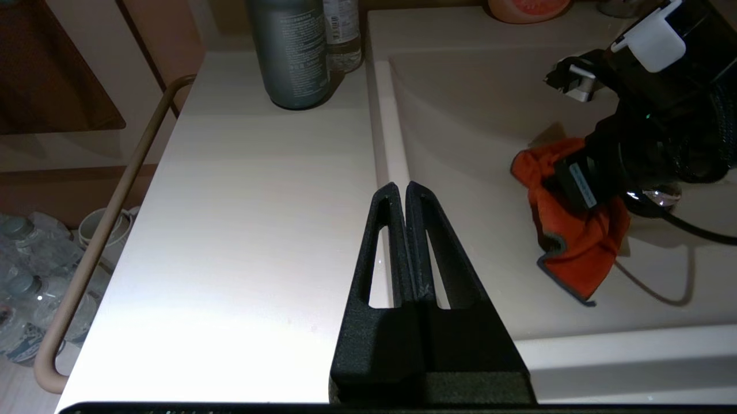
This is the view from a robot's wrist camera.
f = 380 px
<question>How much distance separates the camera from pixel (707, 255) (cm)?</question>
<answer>36.4</answer>
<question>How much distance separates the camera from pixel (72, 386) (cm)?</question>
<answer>23.7</answer>
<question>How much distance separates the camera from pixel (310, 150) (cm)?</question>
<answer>38.2</answer>
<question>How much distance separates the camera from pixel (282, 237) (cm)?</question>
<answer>31.1</answer>
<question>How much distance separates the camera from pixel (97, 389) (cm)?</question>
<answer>23.5</answer>
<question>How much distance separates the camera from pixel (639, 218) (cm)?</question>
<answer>39.7</answer>
